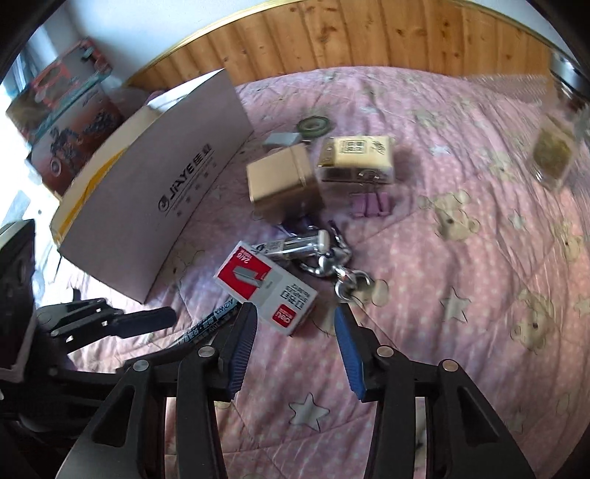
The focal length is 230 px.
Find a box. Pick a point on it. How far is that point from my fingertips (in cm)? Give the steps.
Where the fingertips would meet: at (296, 312), depth ≈ 12.9 cm
Box: at (281, 298), depth ≈ 15.7 cm
Forward = object depth - fingertip depth = 15.7 - 12.9 = 2.8 cm
Right of the fingertips ≈ -1.1 cm
Down from the fingertips ≈ -0.2 cm
Total distance = √(forward² + right² + down²) = √(2.8² + (-1.1)² + (-0.2)²) = 3.0 cm
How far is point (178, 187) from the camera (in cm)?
22.9
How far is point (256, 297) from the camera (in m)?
0.157
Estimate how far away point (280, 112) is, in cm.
34.5
